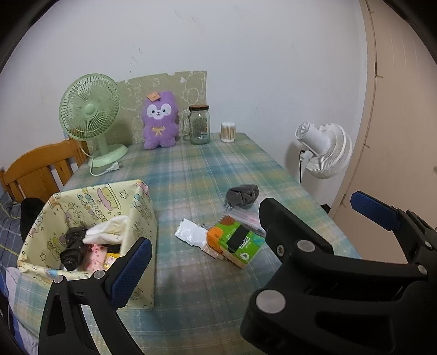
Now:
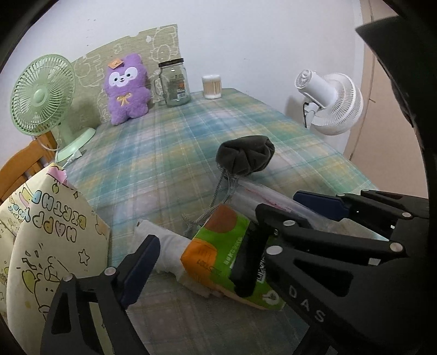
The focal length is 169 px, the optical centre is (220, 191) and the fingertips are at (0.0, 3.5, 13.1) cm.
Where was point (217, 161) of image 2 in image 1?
[226, 197]
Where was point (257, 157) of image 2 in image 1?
[247, 197]
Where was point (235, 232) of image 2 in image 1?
[232, 226]
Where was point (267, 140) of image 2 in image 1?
[255, 187]
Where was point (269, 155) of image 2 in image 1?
[254, 196]
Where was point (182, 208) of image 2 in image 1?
[205, 219]
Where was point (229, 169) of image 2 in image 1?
[232, 202]
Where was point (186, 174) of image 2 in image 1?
[207, 200]
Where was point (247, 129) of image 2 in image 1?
[249, 174]
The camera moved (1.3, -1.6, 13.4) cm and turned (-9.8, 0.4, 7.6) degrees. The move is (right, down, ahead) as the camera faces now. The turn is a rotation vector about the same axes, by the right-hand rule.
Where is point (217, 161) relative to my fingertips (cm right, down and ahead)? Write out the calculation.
Same point in image 1: (226, 197)
Lens distortion: small
Without the rotation = (226, 197) rotated by (9.8, -0.4, -7.6) degrees = (224, 167)
Shift in x = 224 - 217 = 7 px, too small to triangulate
Estimated depth ≈ 15.0 cm
Right of the camera = (x - centre x) × depth / focal length = (217 - 220) × 15.0 / 169 = -0.3 cm
Down from the camera = (y - centre y) × depth / focal length = (161 - 191) × 15.0 / 169 = -2.7 cm
From the fingertips = (right, down, depth) - fingertips = (-0.3, -2.7, 15.0) - (0.0, 3.5, 13.1) = (-0.3, -6.2, 1.9) cm
If I closed now, would that point be between the fingertips? no
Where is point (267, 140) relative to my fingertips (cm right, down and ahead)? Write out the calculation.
Same point in image 1: (255, 187)
Lens distortion: too large to triangulate
Estimated depth ≈ 15.1 cm
Right of the camera ≈ 4.5 cm
Down from the camera ≈ -4.8 cm
From the fingertips = (right, down, depth) - fingertips = (4.5, -4.8, 15.1) - (0.0, 3.5, 13.1) = (4.5, -8.3, 2.0) cm
If I closed now, would that point be between the fingertips? no
